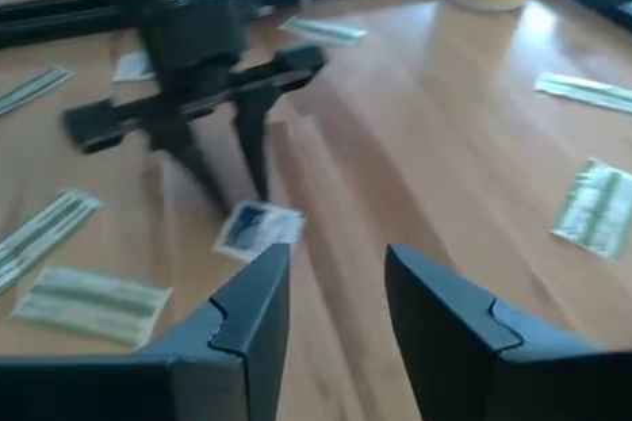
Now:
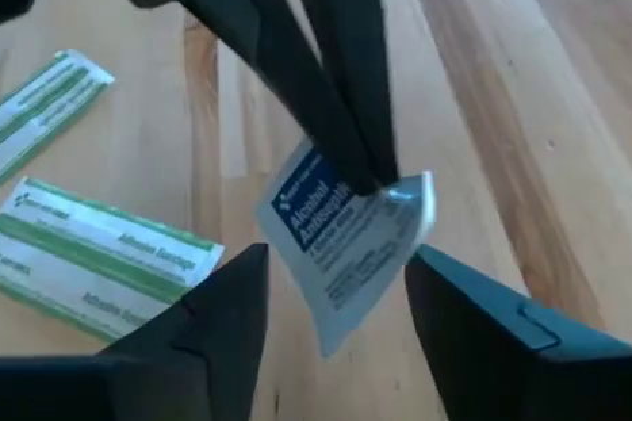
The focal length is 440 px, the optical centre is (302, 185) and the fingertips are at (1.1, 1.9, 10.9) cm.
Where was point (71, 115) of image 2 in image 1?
[75, 226]
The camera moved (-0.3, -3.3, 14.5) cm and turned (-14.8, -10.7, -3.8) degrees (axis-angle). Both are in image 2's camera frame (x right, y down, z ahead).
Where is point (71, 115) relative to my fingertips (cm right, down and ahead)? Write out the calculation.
Match in image 1: (75, 226)
Lens distortion: small
Without the rotation = (75, 226) rotated by (14.8, 10.7, 3.8) degrees = (171, 101)
Disparity in x = 171 - 71 = 100 px
Pixels from centre = 171 - 302 = -131 px
Depth = (focal length * move right - pixels from centre * move ahead) / disparity = (440 * (-0.3) - (-131) * 14.5) / 100 = (-132 - (-1899.5)) / 100 = 1767.5 / 100 = 17.7 cm
Right of the camera = (x - centre x) * depth / focal length = (71 - 302) * 17.7 / 440 = -9.3 cm
Down from the camera = (y - centre y) * depth / focal length = (115 - 185) * 17.7 / 440 = -2.8 cm
Offset = (right, down, depth) - fingertips = (-9.3, -2.8, 17.7) - (1.1, 1.9, 10.9) = (-10.4, -4.7, 6.8) cm
Between the fingers? no
